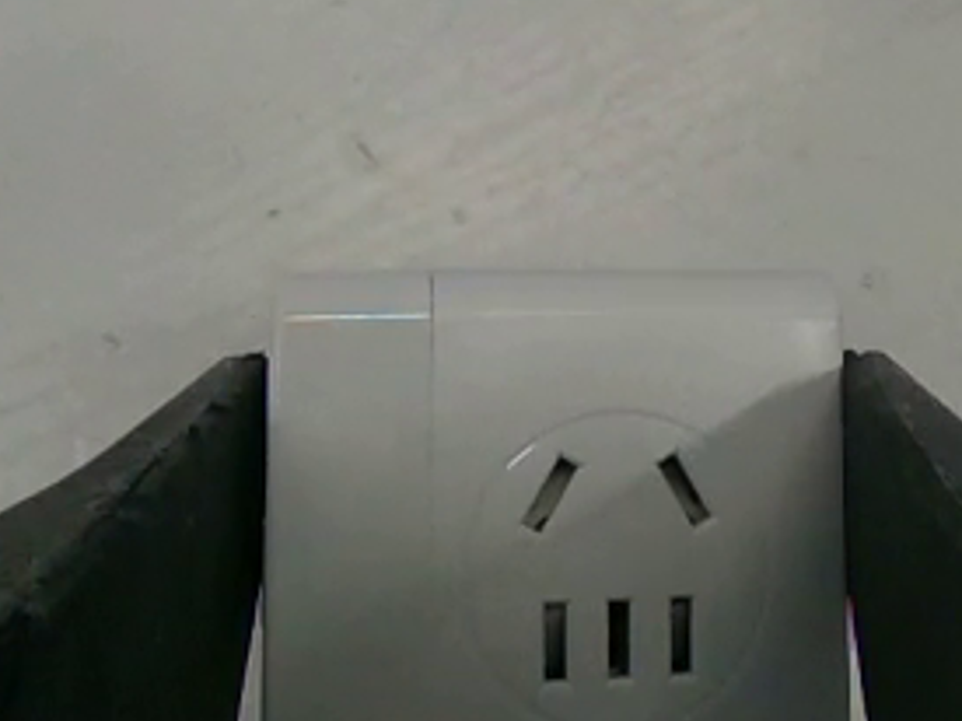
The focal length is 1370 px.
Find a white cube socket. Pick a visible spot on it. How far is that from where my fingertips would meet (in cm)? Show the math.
Where the fingertips would meet: pixel (566, 384), depth ≈ 14.8 cm
White cube socket: pixel (554, 575), depth ≈ 12.9 cm
Ahead = object depth - fingertip depth = 12.9 - 14.8 = -1.9 cm
Right of the fingertips ≈ 0.0 cm
Down from the fingertips ≈ 1.5 cm
Total distance = √(ahead² + right² + down²) = √((-1.9)² + 0.0² + 1.5²) = 2.4 cm
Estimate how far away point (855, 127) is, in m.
0.247
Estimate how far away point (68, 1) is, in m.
0.227
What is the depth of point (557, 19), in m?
0.241
